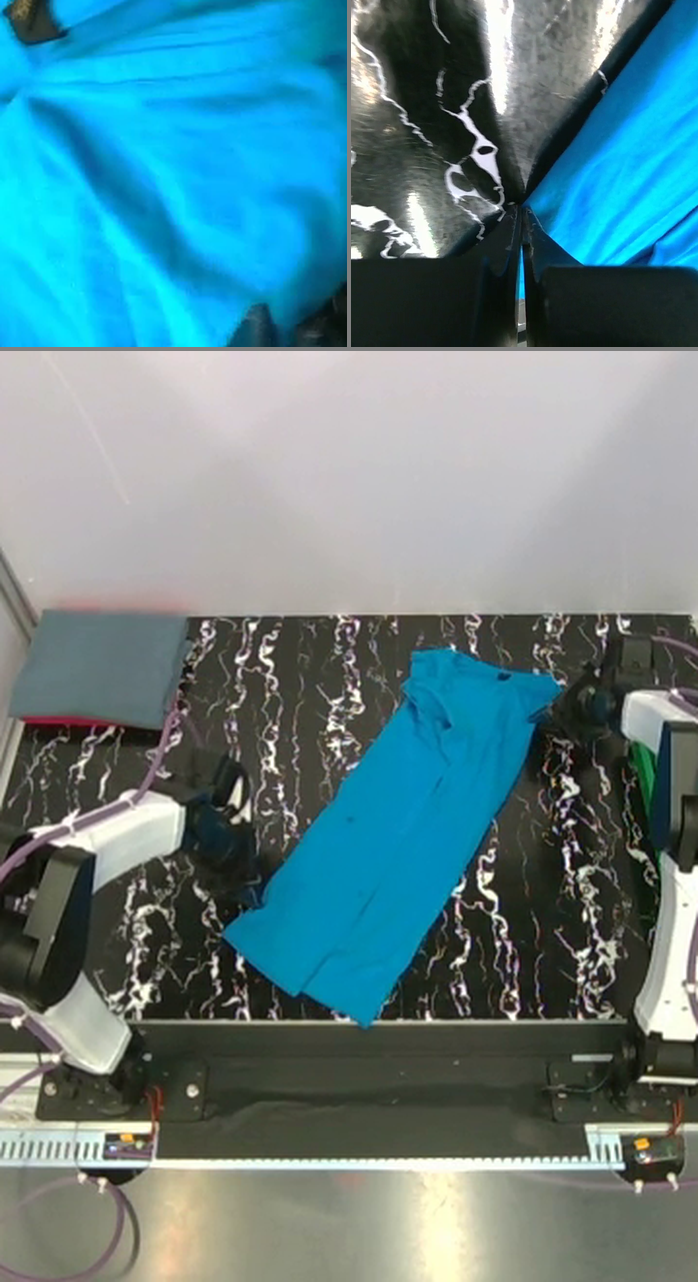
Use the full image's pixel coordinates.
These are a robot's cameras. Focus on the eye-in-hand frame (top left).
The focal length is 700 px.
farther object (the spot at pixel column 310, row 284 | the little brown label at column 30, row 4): The little brown label at column 30, row 4.
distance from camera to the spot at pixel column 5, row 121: 7.1 in.
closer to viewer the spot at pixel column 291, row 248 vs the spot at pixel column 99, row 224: The spot at pixel column 291, row 248.
